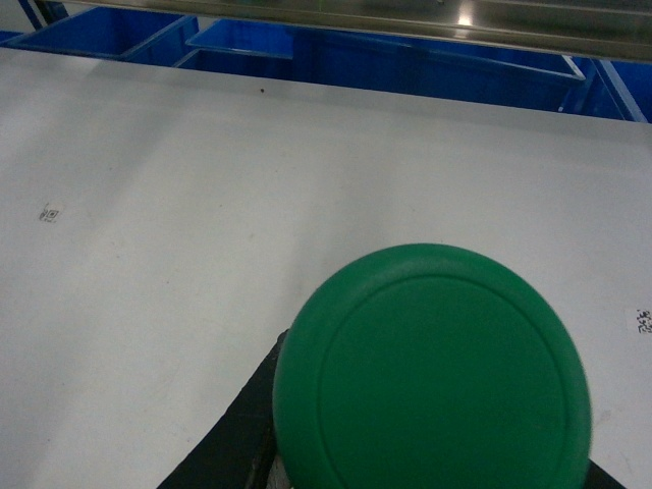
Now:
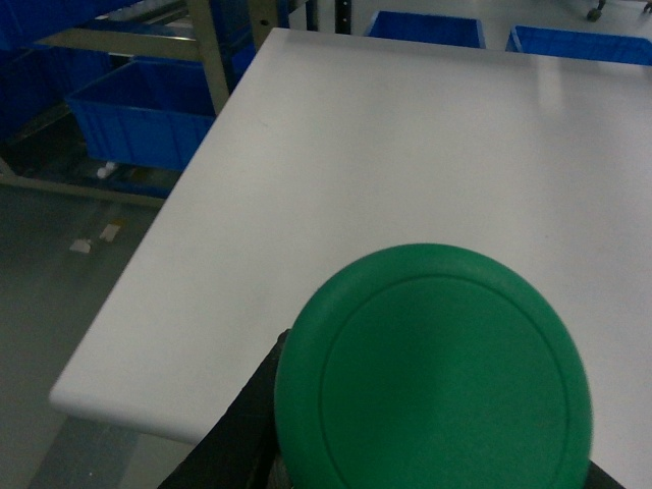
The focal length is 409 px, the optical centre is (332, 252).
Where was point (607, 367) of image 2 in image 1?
hidden
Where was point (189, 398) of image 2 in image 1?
[141, 389]
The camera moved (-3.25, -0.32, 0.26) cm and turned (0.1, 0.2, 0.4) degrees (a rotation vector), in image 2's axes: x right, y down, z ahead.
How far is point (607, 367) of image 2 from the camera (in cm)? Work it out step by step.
Match in image 1: hidden, so can't triangulate
Depth ≈ 26.8 cm
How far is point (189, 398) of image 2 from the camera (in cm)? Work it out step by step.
Match in image 1: (141, 389)
Lens distortion: small
With the camera's turn undone = (141, 389) rotated by (-0.1, -0.2, -0.4) degrees = (140, 391)
Disparity in x = 140 - 189 = -49 px
Pixels from centre = 140 - 332 = -192 px
Depth = (focal length × move right - pixels from centre × move ahead) / disparity = (409 × (-3.25) - (-192) × 0.26) / (-49) = (-1329.25 - (-49.92)) / (-49) = -1279.33 / (-49) = 26.1 cm
